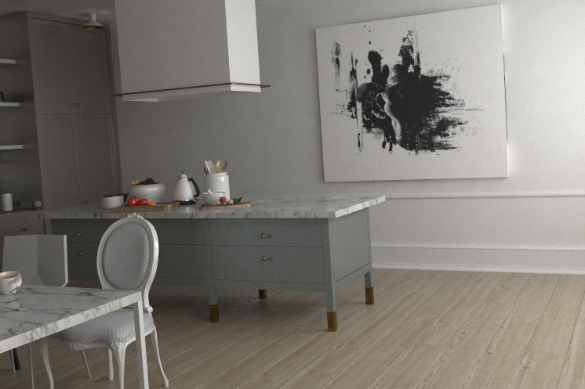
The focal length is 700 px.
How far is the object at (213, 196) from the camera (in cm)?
480.6
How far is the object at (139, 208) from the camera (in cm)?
471.8
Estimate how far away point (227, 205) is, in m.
4.605
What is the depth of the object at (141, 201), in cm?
470.4
